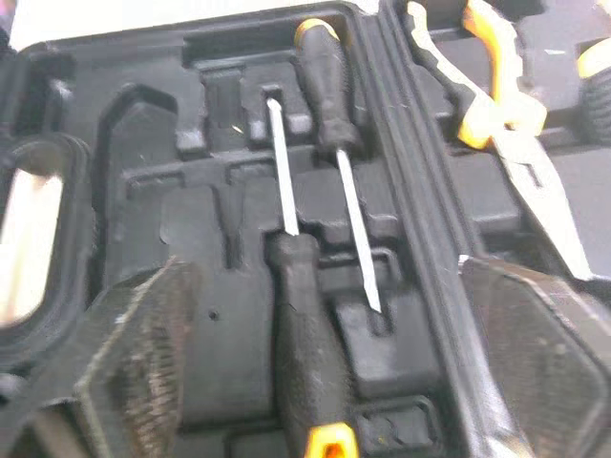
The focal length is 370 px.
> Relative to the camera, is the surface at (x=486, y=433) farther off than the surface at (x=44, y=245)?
No
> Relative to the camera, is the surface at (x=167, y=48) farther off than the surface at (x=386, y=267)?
Yes
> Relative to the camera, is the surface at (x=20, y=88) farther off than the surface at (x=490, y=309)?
Yes
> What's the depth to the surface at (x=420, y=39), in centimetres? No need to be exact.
18
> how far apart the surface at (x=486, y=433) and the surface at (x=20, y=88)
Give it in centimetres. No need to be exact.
25
